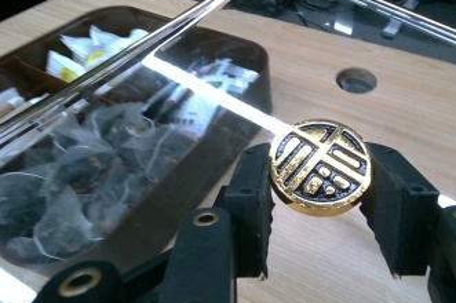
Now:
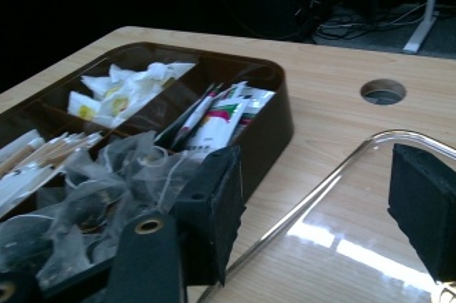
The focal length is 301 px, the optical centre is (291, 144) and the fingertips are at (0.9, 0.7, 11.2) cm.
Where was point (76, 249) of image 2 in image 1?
[72, 208]
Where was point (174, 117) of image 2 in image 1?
[158, 88]
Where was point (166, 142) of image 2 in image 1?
[151, 113]
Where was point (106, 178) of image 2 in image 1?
[95, 143]
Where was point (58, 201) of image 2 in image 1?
[47, 162]
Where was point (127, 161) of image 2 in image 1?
[115, 129]
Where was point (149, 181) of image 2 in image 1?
[137, 149]
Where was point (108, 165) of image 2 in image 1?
[96, 131]
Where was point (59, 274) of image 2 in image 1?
[57, 228]
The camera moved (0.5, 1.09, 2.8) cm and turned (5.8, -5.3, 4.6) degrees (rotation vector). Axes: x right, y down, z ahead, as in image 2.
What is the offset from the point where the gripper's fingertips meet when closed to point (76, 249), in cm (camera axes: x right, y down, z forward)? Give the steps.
Match in image 1: (72, 208)
Lens distortion: small
Without the rotation = (72, 208) rotated by (-5.8, 5.3, -4.6) degrees = (113, 252)
Shift in x = 113 - 76 = 37 px
Pixels from centre = 113 - 291 = -178 px
Depth = (focal length × move right - pixels from centre × move ahead) / shift = (301 × 0.5 - (-178) × 2.8) / 37 = (150.5 - (-498.4)) / 37 = 648.9 / 37 = 17.5 cm
Right of the camera = (x - centre x) × depth / focal length = (76 - 291) × 17.5 / 301 = -12.5 cm
Down from the camera = (y - centre y) × depth / focal length = (249 - 144) × 17.5 / 301 = 6.1 cm
From the fingertips = (right, down, depth) - fingertips = (-12.5, 6.1, 17.5) - (0.9, 0.7, 11.2) = (-13.4, 5.4, 6.3) cm
Between the fingers? no
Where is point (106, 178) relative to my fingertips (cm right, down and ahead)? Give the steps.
Match in image 1: (95, 143)
Lens distortion: small
Without the rotation = (95, 143) rotated by (-5.8, 5.3, -4.6) degrees = (133, 187)
Shift in x = 133 - 106 = 27 px
Pixels from centre = 133 - 291 = -158 px
Depth = (focal length × move right - pixels from centre × move ahead) / shift = (301 × 0.5 - (-158) × 2.8) / 27 = (150.5 - (-442.4)) / 27 = 592.9 / 27 = 22.0 cm
Right of the camera = (x - centre x) × depth / focal length = (106 - 291) × 22.0 / 301 = -13.5 cm
Down from the camera = (y - centre y) × depth / focal length = (178 - 144) × 22.0 / 301 = 2.5 cm
From the fingertips = (right, down, depth) - fingertips = (-13.5, 2.5, 22.0) - (0.9, 0.7, 11.2) = (-14.4, 1.8, 10.8) cm
Between the fingers? no
